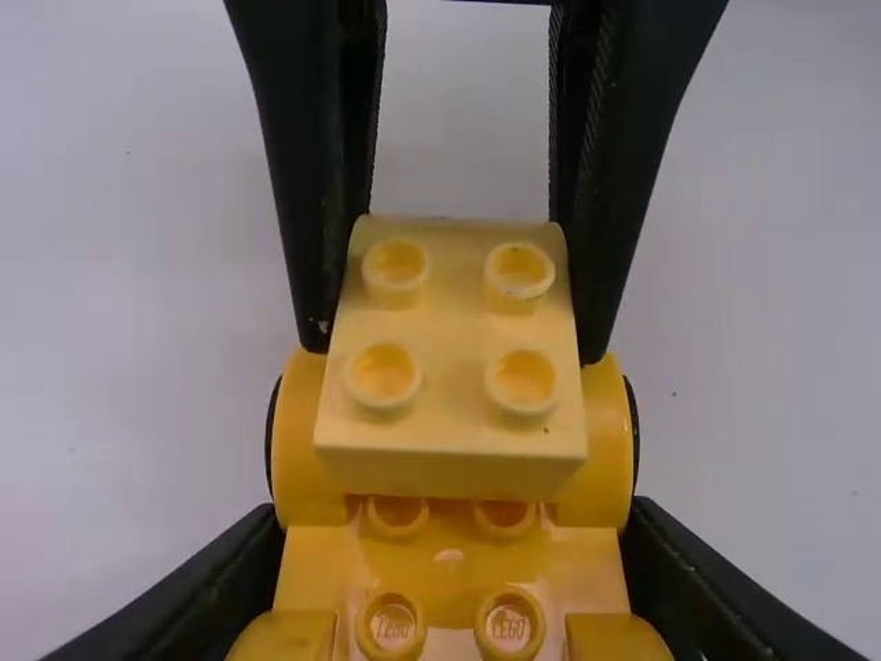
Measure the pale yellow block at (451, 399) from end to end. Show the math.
Actual span ≈ 4.1 cm
Endpoints: (448, 497), (459, 220)
Span in the image = sqrt((459 - 448)^2 + (497 - 220)^2) = 277 px
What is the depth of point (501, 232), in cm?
8.2
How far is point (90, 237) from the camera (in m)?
0.15
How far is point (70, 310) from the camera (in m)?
0.14
